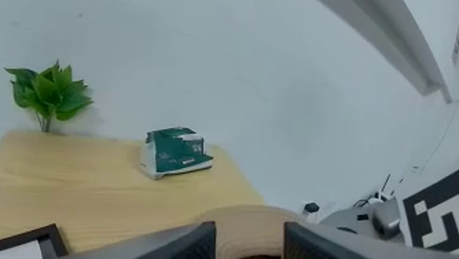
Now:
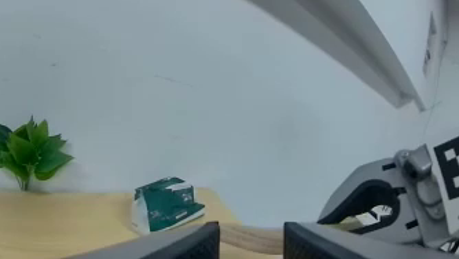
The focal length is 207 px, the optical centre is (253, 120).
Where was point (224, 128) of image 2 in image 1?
[240, 89]
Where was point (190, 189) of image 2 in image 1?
[200, 141]
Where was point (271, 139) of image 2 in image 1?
[286, 107]
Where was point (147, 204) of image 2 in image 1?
[157, 147]
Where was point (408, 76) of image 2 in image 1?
[437, 64]
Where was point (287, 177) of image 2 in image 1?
[301, 148]
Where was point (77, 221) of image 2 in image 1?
[89, 159]
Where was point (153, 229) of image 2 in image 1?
[159, 170]
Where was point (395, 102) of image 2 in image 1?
[421, 89]
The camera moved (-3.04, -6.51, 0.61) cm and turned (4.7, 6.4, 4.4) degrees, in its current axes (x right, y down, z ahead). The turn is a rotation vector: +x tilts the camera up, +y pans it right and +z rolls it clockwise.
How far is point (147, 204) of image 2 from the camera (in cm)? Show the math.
Match in image 1: (157, 147)
Lens distortion: too large to triangulate
Depth ≈ 37.6 cm
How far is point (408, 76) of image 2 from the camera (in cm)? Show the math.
Match in image 1: (437, 64)
Lens distortion: too large to triangulate
Depth ≈ 121.2 cm
